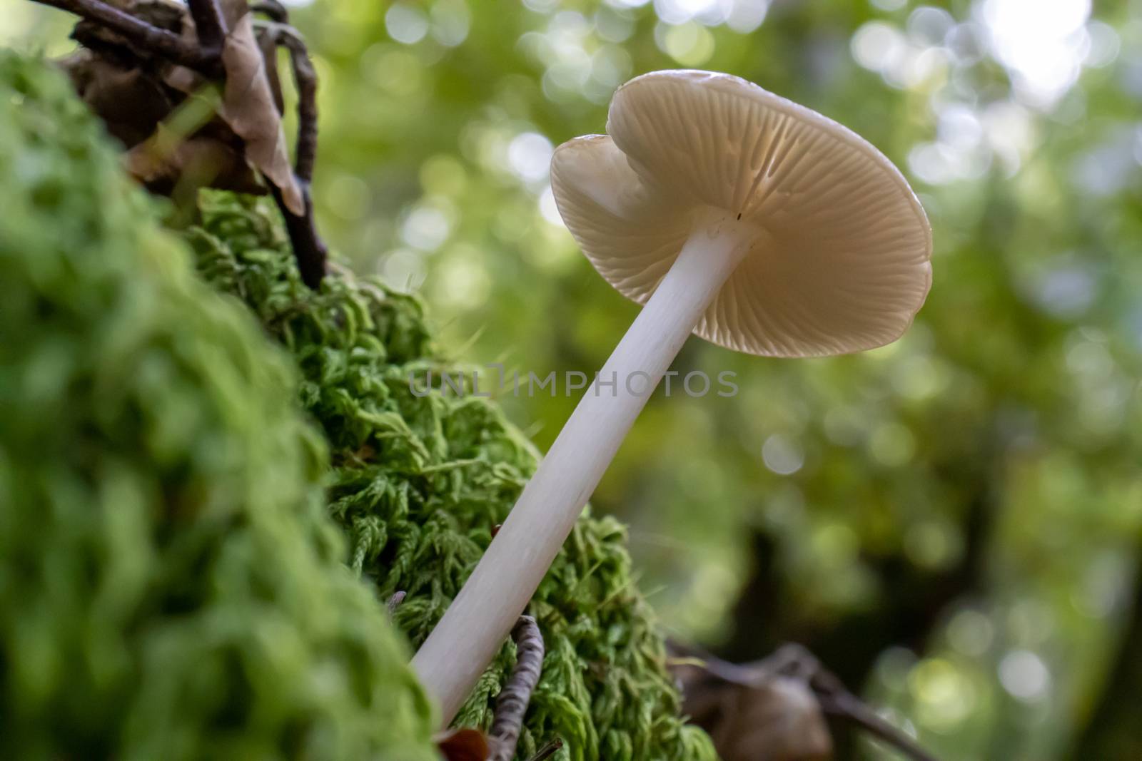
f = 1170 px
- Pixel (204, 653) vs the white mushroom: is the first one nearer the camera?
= yep
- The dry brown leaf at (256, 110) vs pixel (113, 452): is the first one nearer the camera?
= nope
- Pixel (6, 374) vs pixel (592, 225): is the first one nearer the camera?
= yep
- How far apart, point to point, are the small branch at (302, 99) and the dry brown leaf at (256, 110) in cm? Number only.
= 1.1
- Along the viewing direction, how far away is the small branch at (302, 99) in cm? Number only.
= 17.2
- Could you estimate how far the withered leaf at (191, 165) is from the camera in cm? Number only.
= 16.7
